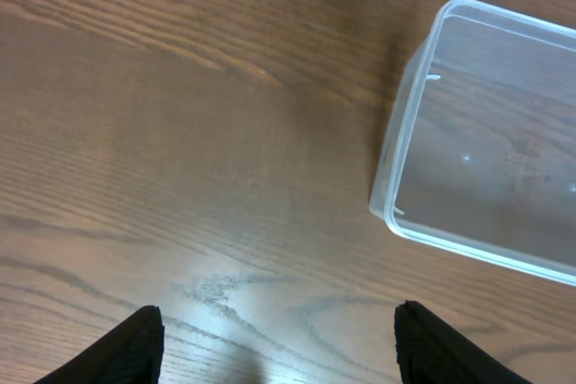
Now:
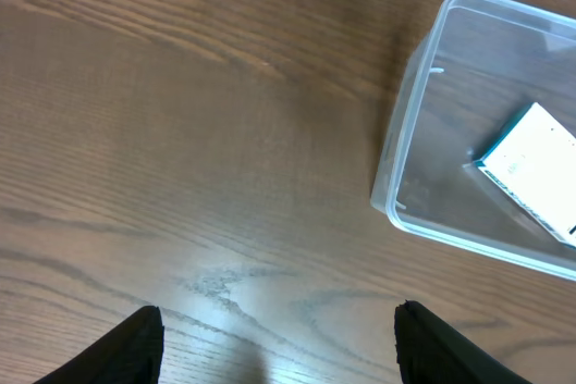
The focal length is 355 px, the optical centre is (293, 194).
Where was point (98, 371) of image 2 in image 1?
on the gripper
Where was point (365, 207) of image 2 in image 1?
[363, 213]
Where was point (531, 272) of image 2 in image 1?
[528, 278]
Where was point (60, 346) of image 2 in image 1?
[57, 354]
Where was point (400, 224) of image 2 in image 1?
[397, 230]
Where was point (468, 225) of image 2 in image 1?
[465, 231]
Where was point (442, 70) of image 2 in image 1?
[439, 77]
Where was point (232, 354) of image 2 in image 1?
[230, 361]
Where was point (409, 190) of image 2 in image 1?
[407, 196]
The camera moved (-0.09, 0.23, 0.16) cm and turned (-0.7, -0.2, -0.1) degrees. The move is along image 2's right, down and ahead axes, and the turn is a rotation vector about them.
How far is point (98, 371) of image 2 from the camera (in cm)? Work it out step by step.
Match in image 1: it moves with the camera, so can't triangulate
Depth ≈ 6.3 cm
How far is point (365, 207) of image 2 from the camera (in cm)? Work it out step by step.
Match in image 1: (363, 213)
Lens distortion: small
Without the rotation = (363, 213) rotated by (0.7, 0.2, 0.1) degrees = (364, 209)
Parallax in y = 209 − 207 = 2 px, too small to triangulate
Depth ≈ 35.3 cm
